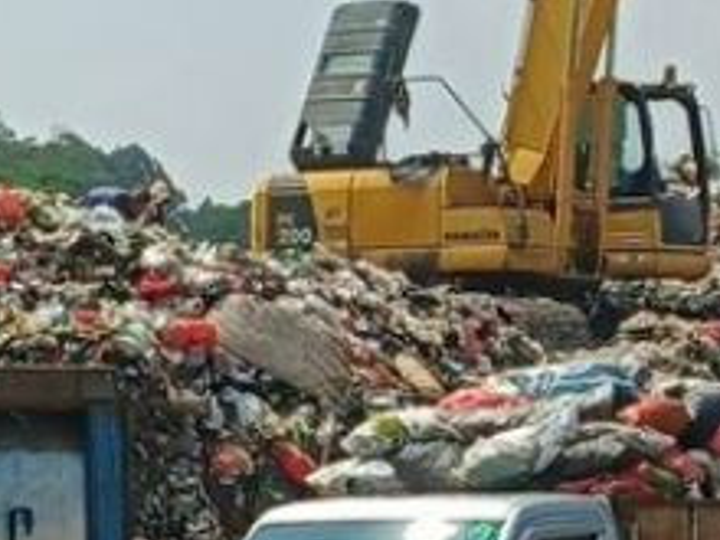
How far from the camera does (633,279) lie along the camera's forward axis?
35.5 meters

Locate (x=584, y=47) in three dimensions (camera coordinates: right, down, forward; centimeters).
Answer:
(213, -212, 3557)

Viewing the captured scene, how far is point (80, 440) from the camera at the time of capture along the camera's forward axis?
15.0 m

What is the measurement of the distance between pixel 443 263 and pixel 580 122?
6.32ft

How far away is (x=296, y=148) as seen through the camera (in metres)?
36.1

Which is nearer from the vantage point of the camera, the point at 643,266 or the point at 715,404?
the point at 715,404

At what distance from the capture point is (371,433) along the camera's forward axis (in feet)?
77.5

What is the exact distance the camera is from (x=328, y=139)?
36.0 m

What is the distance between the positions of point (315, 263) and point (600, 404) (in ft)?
30.9

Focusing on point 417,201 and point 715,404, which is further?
point 417,201

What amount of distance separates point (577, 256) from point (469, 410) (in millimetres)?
11070

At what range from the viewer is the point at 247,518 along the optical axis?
2628 centimetres

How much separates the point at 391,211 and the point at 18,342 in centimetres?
820

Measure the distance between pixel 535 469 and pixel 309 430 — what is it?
556 centimetres

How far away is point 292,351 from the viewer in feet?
93.5

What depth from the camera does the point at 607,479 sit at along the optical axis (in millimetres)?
22388

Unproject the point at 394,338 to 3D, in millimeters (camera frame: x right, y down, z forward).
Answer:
(285, 570, 30996)

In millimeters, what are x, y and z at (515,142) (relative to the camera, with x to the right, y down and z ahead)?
(1501, -1232, 36068)

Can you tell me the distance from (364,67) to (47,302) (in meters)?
7.63

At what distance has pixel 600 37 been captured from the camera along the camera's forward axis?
1414 inches
